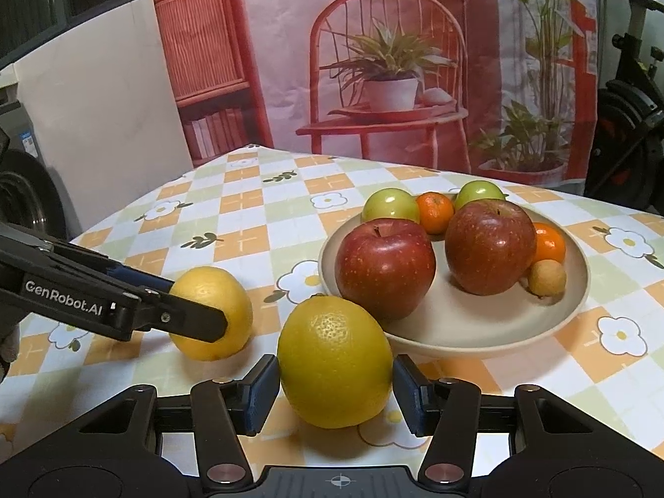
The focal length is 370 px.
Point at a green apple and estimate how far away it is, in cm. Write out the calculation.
Location: (387, 203)
Edge pixels: (364, 204), (417, 206)
Size in pixels = sqrt((417 - 364)**2 + (206 - 204)**2) = 53 px
Actual size ~ 4.3 cm
Distance = focal length * actual size / size in pixels = 370 * 4.3 / 53 = 30.0 cm
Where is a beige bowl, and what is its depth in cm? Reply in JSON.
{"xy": [453, 321], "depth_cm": 22.9}
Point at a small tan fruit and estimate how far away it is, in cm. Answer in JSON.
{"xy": [547, 274], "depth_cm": 22.1}
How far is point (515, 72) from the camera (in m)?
0.83
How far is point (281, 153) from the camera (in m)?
0.61
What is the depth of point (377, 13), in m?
0.71
